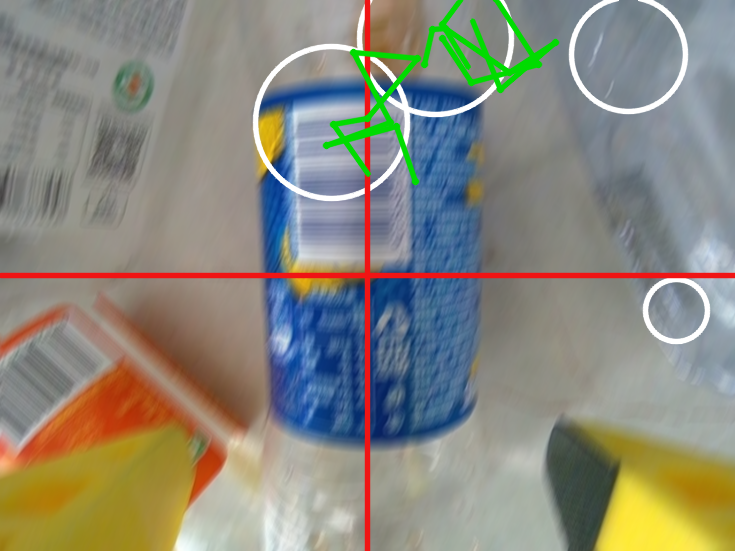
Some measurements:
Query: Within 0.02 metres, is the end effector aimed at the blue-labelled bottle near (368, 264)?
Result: no
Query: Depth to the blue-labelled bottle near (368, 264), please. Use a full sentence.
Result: The photo places the blue-labelled bottle near (368, 264) at a depth of 0.093 metres.
